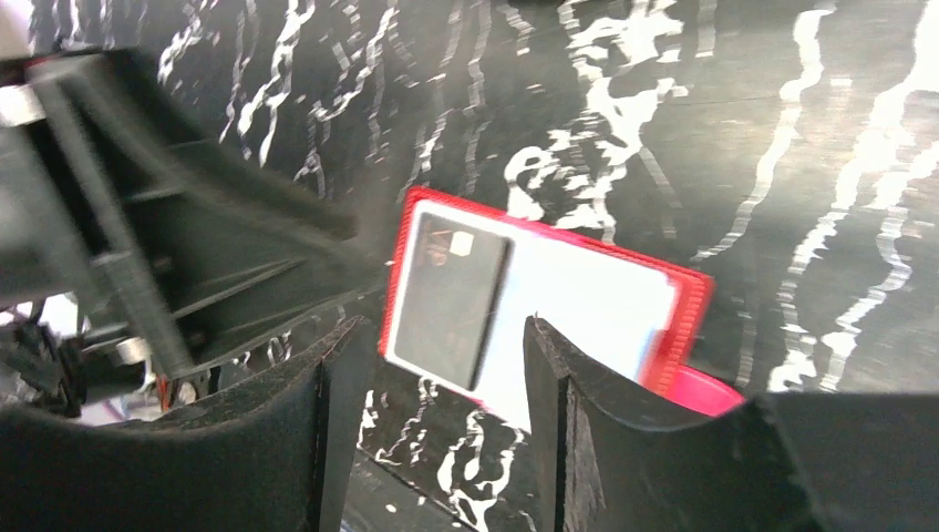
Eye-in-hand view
### fingertips—the dark plastic VIP credit card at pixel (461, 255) distance?
1. 0.10 m
2. 0.07 m
1. 0.10 m

